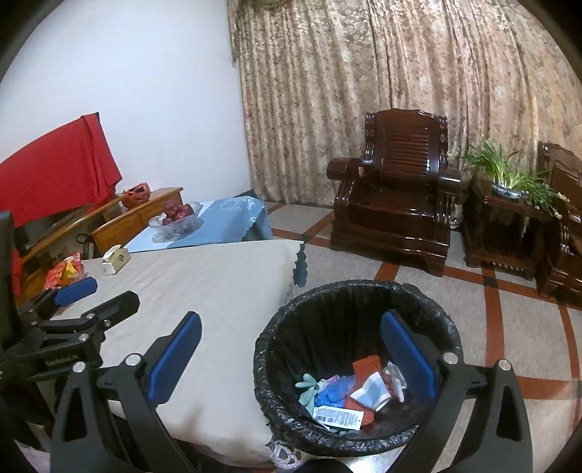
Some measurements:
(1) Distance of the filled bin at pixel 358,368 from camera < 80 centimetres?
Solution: yes
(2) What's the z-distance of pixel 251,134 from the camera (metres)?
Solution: 2.485 metres
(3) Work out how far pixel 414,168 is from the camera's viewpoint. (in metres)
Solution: 1.477 metres
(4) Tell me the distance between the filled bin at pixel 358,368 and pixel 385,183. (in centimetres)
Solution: 156.3 centimetres
